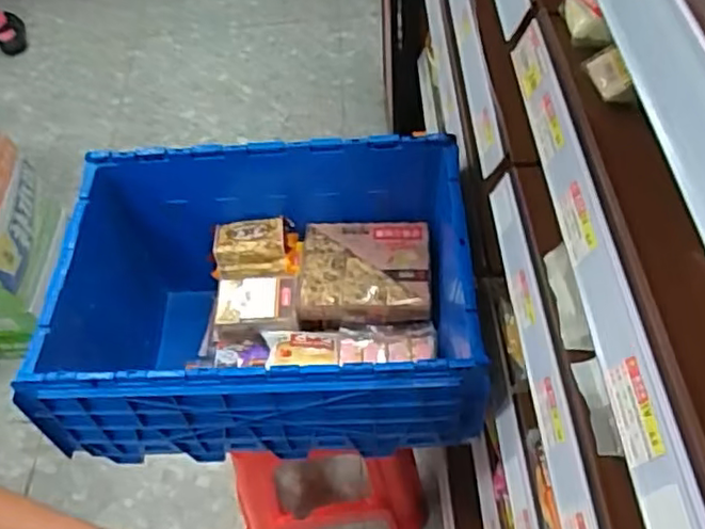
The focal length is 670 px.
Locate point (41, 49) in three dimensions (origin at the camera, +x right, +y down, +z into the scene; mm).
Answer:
(-1179, -814, 2538)

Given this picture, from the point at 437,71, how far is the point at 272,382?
39.75 inches

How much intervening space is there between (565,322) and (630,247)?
0.523ft

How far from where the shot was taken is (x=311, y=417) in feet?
2.897

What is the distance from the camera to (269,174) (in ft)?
3.559

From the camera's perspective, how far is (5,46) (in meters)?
2.513

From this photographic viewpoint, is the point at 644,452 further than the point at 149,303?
No

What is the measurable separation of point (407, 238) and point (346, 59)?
4.632 ft

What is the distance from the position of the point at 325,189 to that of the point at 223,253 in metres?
0.201

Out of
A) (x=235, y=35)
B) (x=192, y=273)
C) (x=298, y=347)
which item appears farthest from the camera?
(x=235, y=35)

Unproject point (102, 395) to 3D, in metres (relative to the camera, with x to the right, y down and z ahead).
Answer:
(-0.312, 0.163, 0.838)

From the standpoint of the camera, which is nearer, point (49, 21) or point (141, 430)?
point (141, 430)

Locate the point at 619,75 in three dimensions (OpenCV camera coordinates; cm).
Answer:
(21.2, -15.0, 53.5)

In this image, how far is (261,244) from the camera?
1123 millimetres

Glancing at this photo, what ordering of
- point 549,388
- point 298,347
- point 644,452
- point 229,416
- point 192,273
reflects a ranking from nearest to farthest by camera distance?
point 644,452
point 549,388
point 229,416
point 298,347
point 192,273

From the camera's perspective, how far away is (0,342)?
5.672 ft

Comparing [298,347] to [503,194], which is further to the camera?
[298,347]

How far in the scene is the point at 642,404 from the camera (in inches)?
16.29

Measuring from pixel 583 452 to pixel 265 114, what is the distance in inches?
75.56

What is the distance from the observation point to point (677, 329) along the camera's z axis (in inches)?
19.12

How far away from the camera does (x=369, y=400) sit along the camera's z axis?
0.846 m

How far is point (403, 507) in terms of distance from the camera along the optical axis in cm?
149.9

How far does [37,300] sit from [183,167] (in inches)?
30.73
